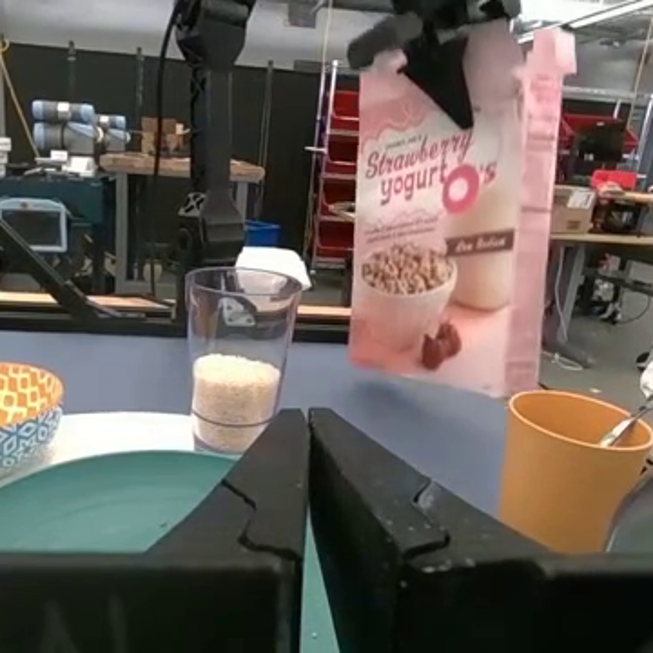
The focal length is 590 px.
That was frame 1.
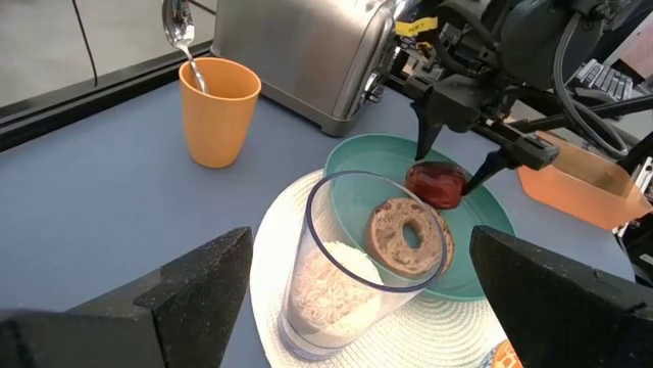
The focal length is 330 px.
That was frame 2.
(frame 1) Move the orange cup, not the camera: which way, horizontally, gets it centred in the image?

Left

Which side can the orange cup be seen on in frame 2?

Left

